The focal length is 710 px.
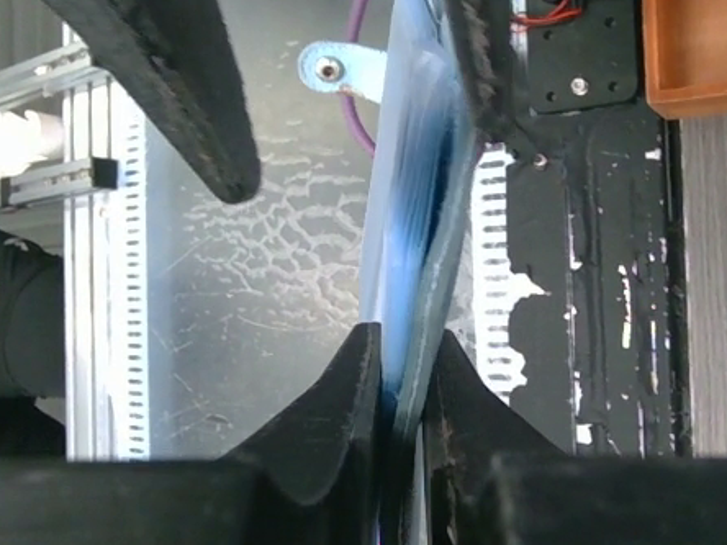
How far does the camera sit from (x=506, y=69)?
96 mm

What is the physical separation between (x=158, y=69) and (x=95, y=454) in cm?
70.1

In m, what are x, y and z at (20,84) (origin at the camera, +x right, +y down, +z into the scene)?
(-0.358, -0.198, 0.760)

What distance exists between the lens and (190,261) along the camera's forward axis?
2.103 feet

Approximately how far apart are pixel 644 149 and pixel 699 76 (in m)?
0.052

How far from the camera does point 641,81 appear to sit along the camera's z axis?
41.4cm

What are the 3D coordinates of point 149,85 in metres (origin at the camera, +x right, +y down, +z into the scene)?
(-0.028, -0.025, 0.096)

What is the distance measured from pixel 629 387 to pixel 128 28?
396 mm

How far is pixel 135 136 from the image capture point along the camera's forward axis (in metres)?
0.683

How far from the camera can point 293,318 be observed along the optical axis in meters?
0.571

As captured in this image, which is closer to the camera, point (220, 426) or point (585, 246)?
point (585, 246)

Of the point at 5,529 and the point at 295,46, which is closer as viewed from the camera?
the point at 5,529

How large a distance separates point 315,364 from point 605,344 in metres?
0.228

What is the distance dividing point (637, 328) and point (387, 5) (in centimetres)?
29.5

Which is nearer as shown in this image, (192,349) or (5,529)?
(5,529)

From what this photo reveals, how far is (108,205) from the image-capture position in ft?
2.321

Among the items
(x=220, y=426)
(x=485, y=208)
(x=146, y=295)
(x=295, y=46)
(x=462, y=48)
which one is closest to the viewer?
(x=462, y=48)

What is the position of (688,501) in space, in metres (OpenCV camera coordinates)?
(0.015, 0.011, 0.032)

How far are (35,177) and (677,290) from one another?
0.621m

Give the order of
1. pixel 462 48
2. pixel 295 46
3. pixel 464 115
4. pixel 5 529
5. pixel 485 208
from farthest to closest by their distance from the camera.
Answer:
pixel 295 46 > pixel 485 208 > pixel 464 115 > pixel 462 48 > pixel 5 529

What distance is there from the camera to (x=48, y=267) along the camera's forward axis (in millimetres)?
836

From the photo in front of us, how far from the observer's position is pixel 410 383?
102 mm

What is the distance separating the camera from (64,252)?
2.488 feet
